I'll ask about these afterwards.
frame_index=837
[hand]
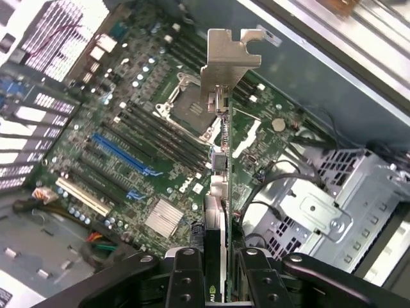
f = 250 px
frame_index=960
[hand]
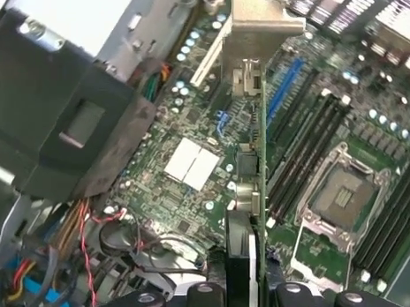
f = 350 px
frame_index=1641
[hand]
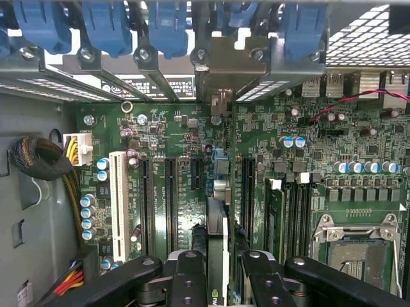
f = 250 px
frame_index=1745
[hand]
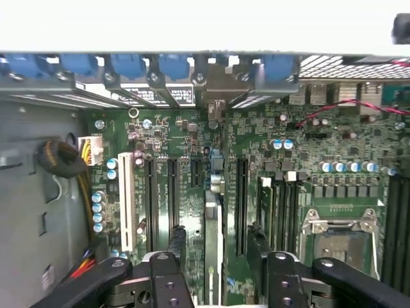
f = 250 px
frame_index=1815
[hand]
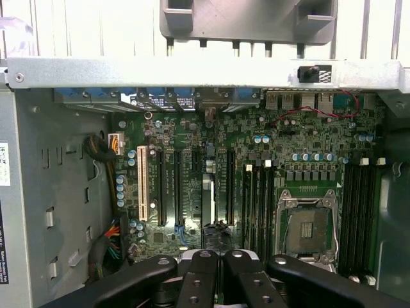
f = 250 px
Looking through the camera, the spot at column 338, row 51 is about 30.6 cm away.
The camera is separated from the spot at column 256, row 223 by 30.6 cm.
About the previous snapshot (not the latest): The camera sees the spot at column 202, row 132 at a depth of 22.5 cm.
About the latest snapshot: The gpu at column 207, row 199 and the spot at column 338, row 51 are 24.4 cm apart.
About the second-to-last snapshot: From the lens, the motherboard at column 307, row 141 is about 22.7 cm away.
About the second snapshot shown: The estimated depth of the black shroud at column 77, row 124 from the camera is 24.1 cm.
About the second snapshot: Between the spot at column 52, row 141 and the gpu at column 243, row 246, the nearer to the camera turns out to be the gpu at column 243, row 246.
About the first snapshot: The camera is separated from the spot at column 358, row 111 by 27.5 cm.
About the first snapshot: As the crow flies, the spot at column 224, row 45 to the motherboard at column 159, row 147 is 26.9 cm.
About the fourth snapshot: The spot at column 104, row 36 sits 7.2 cm from the camera.
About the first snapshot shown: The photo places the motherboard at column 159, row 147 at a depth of 36.9 cm.
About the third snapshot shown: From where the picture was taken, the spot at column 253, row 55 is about 9.0 cm away.
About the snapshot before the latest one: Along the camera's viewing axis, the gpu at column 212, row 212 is 16.2 cm out.
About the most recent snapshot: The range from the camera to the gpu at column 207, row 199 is 23.2 cm.
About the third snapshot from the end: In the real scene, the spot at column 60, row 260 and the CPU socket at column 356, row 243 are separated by 23.8 cm, point to point.
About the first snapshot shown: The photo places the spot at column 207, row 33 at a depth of 35.9 cm.
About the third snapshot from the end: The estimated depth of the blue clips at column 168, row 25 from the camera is 7.4 cm.
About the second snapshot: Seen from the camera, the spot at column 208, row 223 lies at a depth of 37.0 cm.
